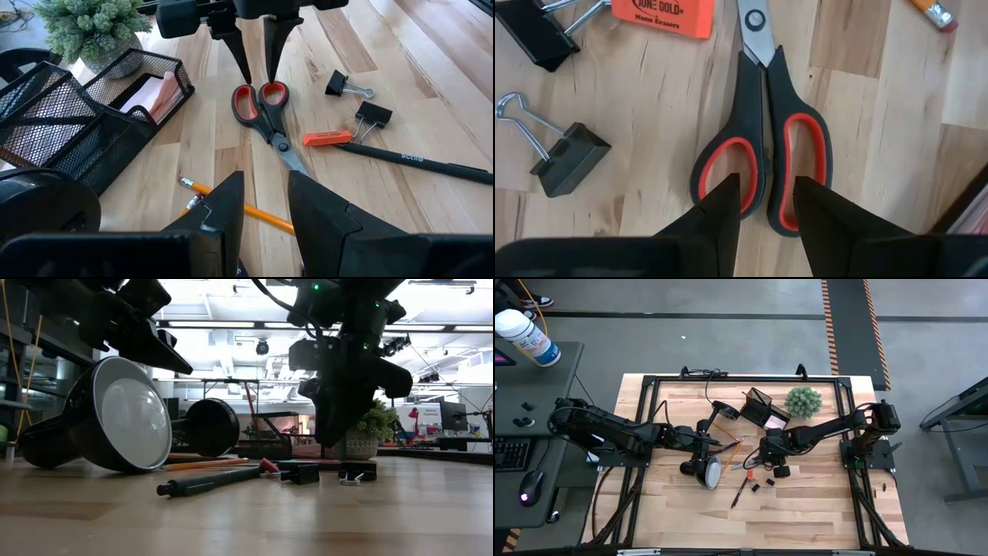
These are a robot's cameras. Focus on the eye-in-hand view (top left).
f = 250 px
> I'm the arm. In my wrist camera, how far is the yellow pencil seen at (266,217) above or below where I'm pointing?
I'd say 9.0 cm down.
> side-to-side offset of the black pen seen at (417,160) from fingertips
15.2 cm right, roughly.
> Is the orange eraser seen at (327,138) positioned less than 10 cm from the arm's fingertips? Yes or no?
no
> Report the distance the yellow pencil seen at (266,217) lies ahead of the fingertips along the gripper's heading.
9.6 cm ahead.
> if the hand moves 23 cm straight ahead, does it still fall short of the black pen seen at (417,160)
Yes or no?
no
